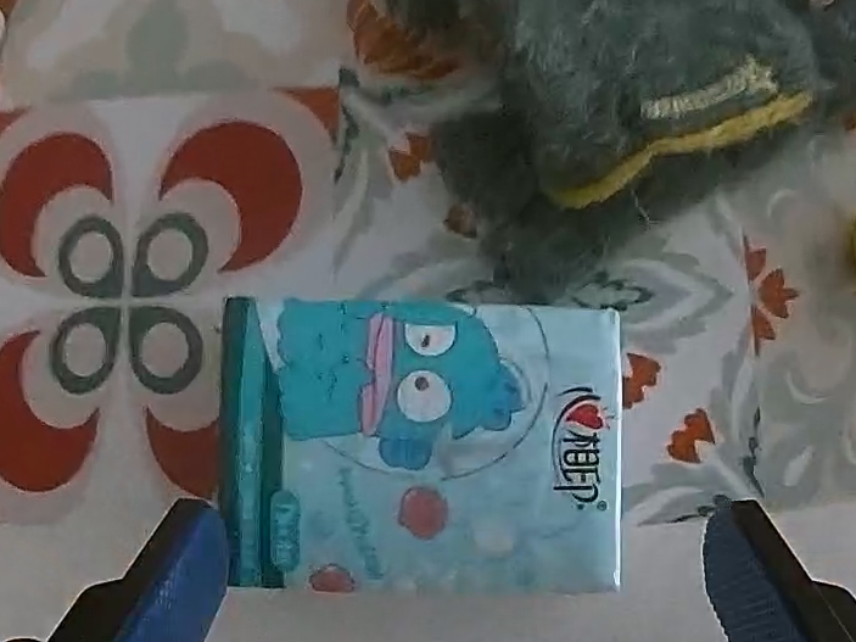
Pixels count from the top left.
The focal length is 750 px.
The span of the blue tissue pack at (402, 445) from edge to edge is 69 mm.
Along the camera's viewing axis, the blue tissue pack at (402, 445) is 124 mm out.
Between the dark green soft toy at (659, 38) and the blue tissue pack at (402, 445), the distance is 91 mm.
